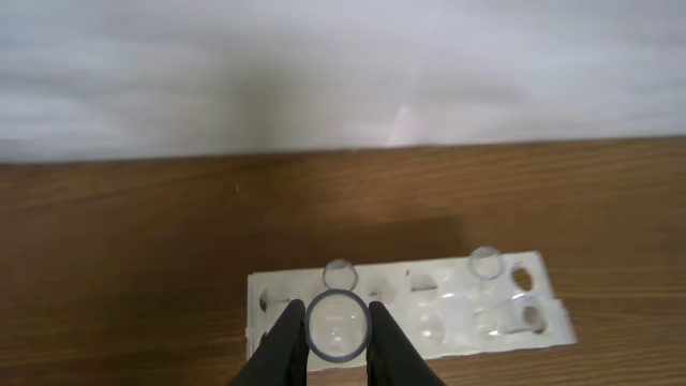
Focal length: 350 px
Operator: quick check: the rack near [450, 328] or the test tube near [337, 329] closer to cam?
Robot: The test tube.
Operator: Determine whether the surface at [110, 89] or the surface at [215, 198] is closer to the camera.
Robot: The surface at [110, 89].
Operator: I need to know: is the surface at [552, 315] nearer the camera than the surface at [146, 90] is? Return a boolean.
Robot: True
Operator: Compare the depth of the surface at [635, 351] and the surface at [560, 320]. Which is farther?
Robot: The surface at [635, 351].
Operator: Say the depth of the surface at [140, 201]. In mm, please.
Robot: About 314 millimetres.
